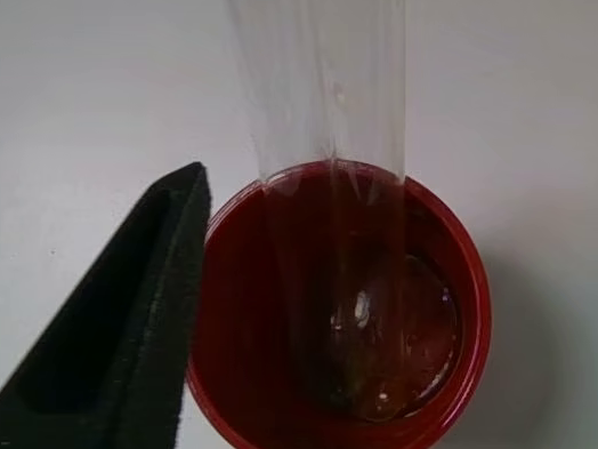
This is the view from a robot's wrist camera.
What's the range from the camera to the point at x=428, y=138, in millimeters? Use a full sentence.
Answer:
The depth of the point at x=428, y=138 is 283 mm.
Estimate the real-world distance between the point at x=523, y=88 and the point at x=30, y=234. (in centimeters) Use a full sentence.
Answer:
The point at x=30, y=234 lies at a distance from the point at x=523, y=88 of about 21 cm.
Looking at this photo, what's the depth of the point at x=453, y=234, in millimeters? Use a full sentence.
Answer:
The camera sees the point at x=453, y=234 at a depth of 181 mm.
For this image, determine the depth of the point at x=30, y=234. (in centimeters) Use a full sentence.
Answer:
In this image, the depth of the point at x=30, y=234 is roughly 32 cm.
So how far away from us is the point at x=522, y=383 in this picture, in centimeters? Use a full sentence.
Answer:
The point at x=522, y=383 lies at roughly 26 cm from the camera.
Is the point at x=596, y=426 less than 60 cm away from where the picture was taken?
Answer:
yes
